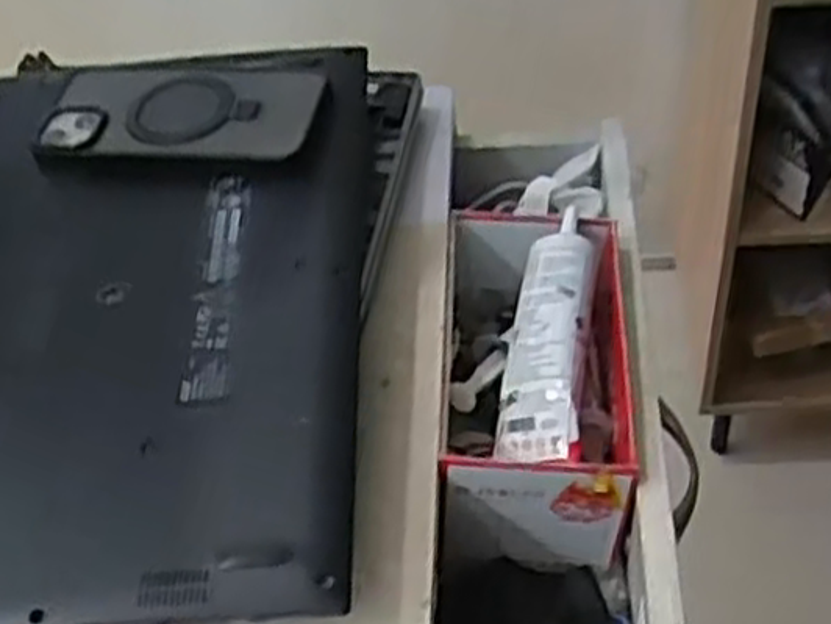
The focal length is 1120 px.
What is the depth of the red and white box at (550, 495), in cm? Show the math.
Edge pixels: (550, 219), (534, 566)
Real size ≈ 18.2 cm
Size in the image = √((550 − 534)² + (566 − 219)²) = 347 px
Distance from the camera = focal length × real size ÷ size in the image = 1120 × 18.2 ÷ 347 = 58.7 cm
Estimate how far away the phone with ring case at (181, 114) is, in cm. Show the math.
Edge pixels: (52, 110), (314, 119)
Real size ≈ 13.8 cm
Size in the image = √((314 − 52)² + (119 − 110)²) = 262 px
Distance from the camera = focal length × real size ÷ size in the image = 1120 × 13.8 ÷ 262 = 59.0 cm
